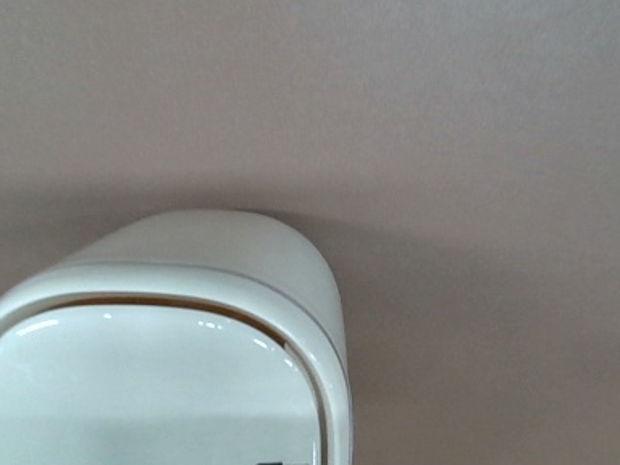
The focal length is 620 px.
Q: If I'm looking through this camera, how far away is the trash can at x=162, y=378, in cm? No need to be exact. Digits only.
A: 19
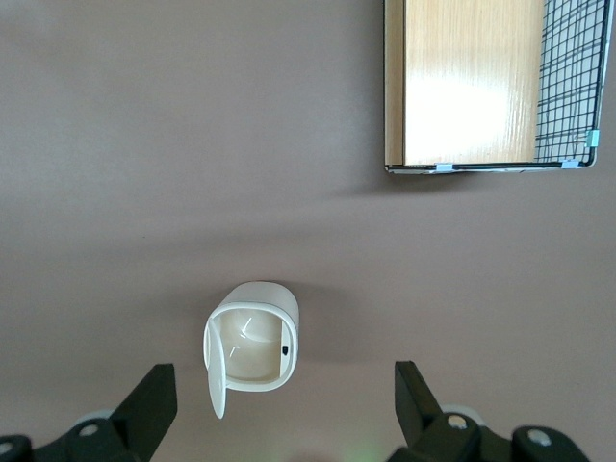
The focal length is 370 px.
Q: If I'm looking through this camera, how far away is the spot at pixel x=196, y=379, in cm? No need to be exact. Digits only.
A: 67
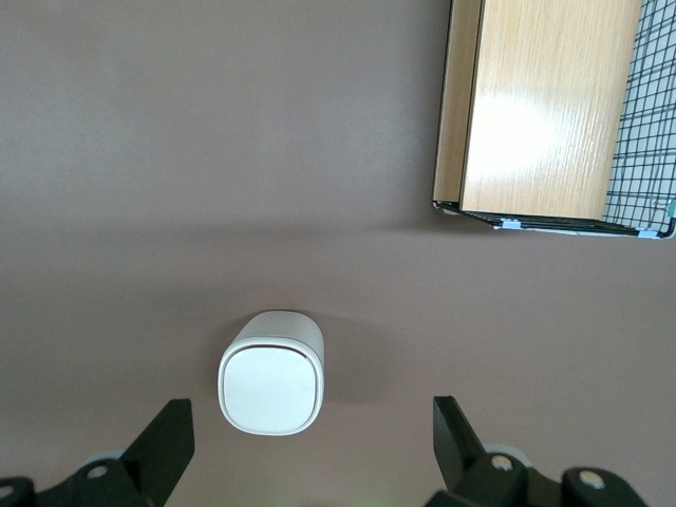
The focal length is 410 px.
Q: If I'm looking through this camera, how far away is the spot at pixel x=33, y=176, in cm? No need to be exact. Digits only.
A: 59
